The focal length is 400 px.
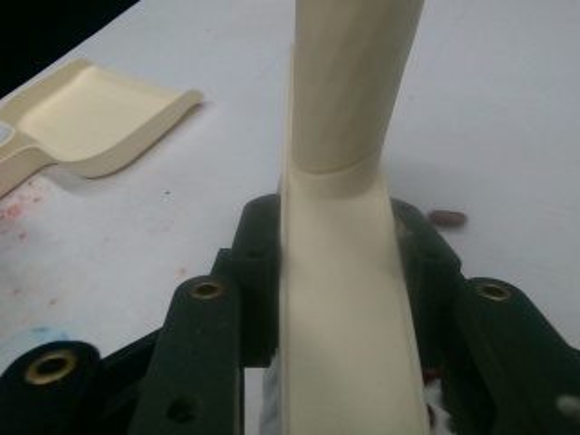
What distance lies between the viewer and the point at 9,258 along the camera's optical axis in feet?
0.78

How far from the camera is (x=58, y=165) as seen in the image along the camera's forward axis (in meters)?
0.29

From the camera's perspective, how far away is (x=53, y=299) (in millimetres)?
207

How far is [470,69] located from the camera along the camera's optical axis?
0.25 m

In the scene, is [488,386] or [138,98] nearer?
[488,386]

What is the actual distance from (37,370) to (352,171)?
0.258 ft

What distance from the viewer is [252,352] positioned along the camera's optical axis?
8.0 centimetres

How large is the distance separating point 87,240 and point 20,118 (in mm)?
189

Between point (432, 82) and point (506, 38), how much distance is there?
6.6 centimetres

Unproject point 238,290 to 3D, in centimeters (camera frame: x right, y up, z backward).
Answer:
(-1.0, -1.4, -7.3)

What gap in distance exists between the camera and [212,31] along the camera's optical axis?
0.39 m

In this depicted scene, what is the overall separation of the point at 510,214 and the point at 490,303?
0.13m

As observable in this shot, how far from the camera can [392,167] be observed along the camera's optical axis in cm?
21.0

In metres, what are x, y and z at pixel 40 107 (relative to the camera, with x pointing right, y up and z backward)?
(-0.222, 0.098, -0.353)

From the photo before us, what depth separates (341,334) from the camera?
0.252 ft

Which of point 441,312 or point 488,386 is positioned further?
point 441,312

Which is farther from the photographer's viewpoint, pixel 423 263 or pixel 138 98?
pixel 138 98
